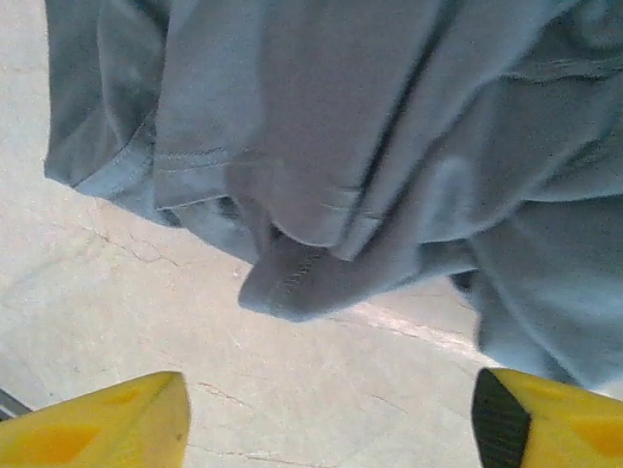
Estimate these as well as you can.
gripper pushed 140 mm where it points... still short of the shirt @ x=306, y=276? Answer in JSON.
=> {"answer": false}
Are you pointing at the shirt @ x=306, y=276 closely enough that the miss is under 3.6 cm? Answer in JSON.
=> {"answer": true}
